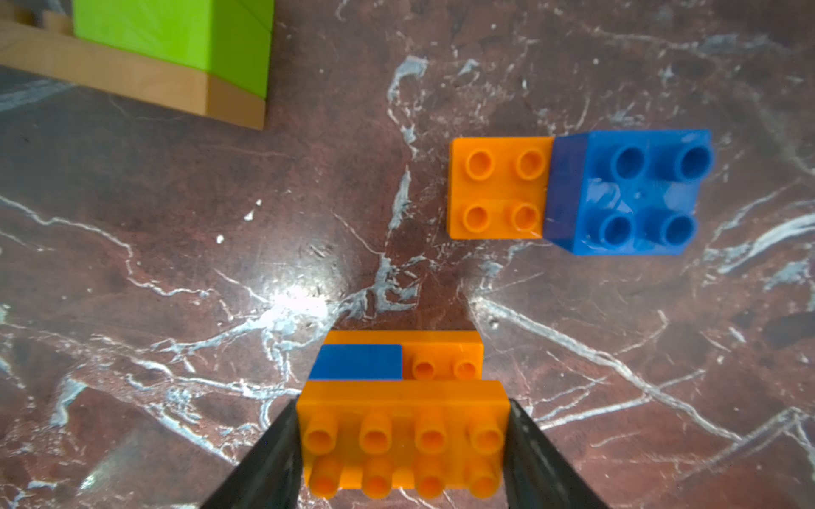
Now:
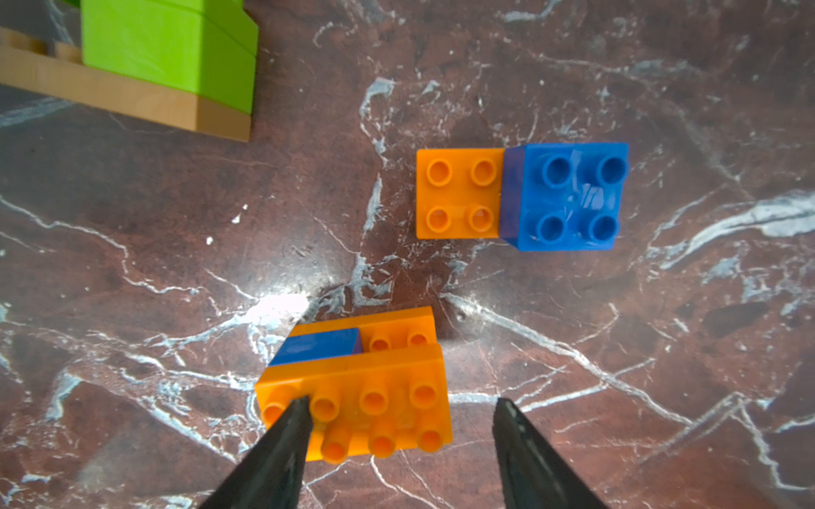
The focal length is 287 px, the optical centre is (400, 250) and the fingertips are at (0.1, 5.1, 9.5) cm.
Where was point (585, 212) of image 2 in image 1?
[656, 211]
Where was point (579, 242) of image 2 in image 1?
[646, 245]
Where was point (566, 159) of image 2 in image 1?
[640, 150]
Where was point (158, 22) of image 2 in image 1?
out of view
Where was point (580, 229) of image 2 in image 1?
[648, 231]
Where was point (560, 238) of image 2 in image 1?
[626, 241]
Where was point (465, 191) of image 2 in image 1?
[507, 185]
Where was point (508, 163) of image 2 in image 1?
[557, 154]
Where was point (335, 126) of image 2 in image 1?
[359, 112]
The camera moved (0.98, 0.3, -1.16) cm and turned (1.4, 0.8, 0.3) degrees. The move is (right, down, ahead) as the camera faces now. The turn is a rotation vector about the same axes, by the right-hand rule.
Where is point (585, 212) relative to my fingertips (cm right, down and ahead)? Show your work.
Same point in image 1: (656, 211)
Lens distortion: small
Corrected for the turn = (656, 211) rotated by (-1.4, -0.8, -0.3) degrees = (648, 217)
Shift in x = 648 - 585 = 63 px
Pixels from centre = 648 - 400 = 248 px
Depth = (focal length × move right - pixels from centre × move ahead) / shift = (287 × 0.98 - 248 × (-1.16)) / 63 = (281.26 - (-287.68)) / 63 = 568.94 / 63 = 9.0 cm
Right of the camera = (x - centre x) × depth / focal length = (585 - 400) × 9.0 / 287 = 5.8 cm
Down from the camera = (y - centre y) × depth / focal length = (212 - 250) × 9.0 / 287 = -1.2 cm
Offset = (right, down, depth) - fingertips = (5.8, -1.2, 9.0) - (0.1, 5.1, 9.5) = (5.7, -6.3, -0.5) cm
Between the fingers? no
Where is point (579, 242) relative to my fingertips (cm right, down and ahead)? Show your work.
Same point in image 1: (646, 245)
Lens distortion: small
Corrected for the turn = (646, 245) rotated by (-1.4, -0.8, -0.3) degrees = (639, 251)
Shift in x = 639 - 579 = 60 px
Pixels from centre = 639 - 400 = 239 px
Depth = (focal length × move right - pixels from centre × move ahead) / shift = (287 × 0.98 - 239 × (-1.16)) / 60 = (281.26 - (-277.24)) / 60 = 558.5 / 60 = 9.3 cm
Right of the camera = (x - centre x) × depth / focal length = (579 - 400) × 9.3 / 287 = 5.8 cm
Down from the camera = (y - centre y) × depth / focal length = (242 - 250) × 9.3 / 287 = -0.3 cm
Offset = (right, down, depth) - fingertips = (5.8, -0.3, 9.3) - (0.1, 5.1, 9.5) = (5.7, -5.4, -0.2) cm
Between the fingers? no
